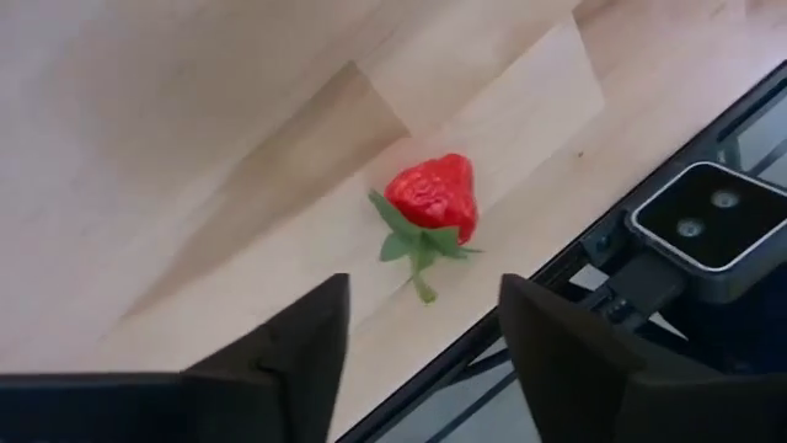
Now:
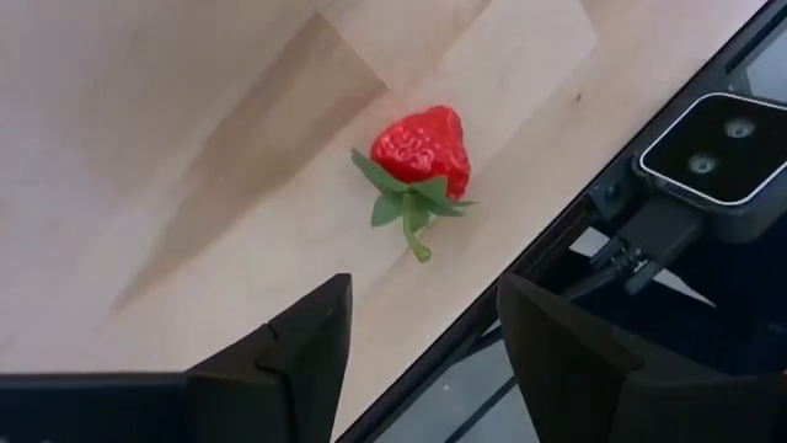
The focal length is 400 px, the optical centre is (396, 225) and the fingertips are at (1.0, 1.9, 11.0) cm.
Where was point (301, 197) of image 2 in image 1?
[316, 226]
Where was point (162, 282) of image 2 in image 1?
[174, 295]
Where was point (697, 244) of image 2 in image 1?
[680, 302]
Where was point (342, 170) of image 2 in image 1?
[358, 204]
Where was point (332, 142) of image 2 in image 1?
[351, 176]
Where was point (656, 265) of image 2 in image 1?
[641, 315]
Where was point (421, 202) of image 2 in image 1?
[429, 243]
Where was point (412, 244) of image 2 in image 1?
[417, 282]
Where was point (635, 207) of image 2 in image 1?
[623, 259]
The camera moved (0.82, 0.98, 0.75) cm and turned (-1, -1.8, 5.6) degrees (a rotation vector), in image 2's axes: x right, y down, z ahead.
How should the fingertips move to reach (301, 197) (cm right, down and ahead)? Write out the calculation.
Match in image 1: (316, 226)
Lens distortion: small
With the camera's turn undone = (316, 226) rotated by (1, 1.8, -5.6) degrees = (329, 226)
Disparity in y = 226 - 197 = 29 px
Pixels from centre = 226 - 225 = 1 px
Depth = (focal length * move down - pixels from centre * move ahead) / disparity = (400 * 0.98 - 1 * 0.75) / 29 = (392 - 0.75) / 29 = 391.25 / 29 = 13.5 cm
Right of the camera = (x - centre x) * depth / focal length = (301 - 396) * 13.5 / 400 = -3.2 cm
Down from the camera = (y - centre y) * depth / focal length = (197 - 225) * 13.5 / 400 = -0.9 cm
From the fingertips = (right, down, depth) - fingertips = (-3.2, -0.9, 13.5) - (1.0, 1.9, 11.0) = (-4.2, -2.8, 2.5) cm
Would the fingertips close on that exact spot? no
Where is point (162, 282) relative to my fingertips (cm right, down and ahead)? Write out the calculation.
Match in image 1: (174, 295)
Lens distortion: small
With the camera's turn undone = (174, 295) rotated by (1, 1.8, -5.6) degrees = (198, 307)
Disparity in x = 198 - 162 = 36 px
Pixels from centre = 198 - 396 = -198 px
Depth = (focal length * move right - pixels from centre * move ahead) / disparity = (400 * 0.82 - (-198) * 0.75) / 36 = (328 - (-148.5)) / 36 = 476.5 / 36 = 13.2 cm
Right of the camera = (x - centre x) * depth / focal length = (162 - 396) * 13.2 / 400 = -7.7 cm
Down from the camera = (y - centre y) * depth / focal length = (282 - 225) * 13.2 / 400 = 1.9 cm
From the fingertips = (right, down, depth) - fingertips = (-7.7, 1.9, 13.2) - (1.0, 1.9, 11.0) = (-8.7, 0.0, 2.2) cm
Would the fingertips close on that exact spot? no
